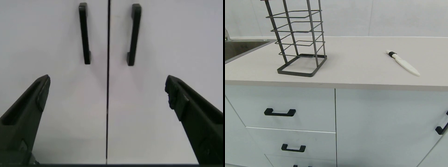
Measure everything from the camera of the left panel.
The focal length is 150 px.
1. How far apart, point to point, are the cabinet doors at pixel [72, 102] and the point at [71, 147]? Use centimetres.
Best guess: 19.2 centimetres.
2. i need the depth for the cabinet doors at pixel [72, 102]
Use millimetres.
The camera is 331 millimetres from the cabinet doors at pixel [72, 102].
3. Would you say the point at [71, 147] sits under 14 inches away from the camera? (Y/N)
N
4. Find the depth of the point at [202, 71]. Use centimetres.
It's about 28.1 centimetres away.
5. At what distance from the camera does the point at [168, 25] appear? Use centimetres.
I'd say 23.2 centimetres.
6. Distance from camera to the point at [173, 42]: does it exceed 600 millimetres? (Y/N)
N
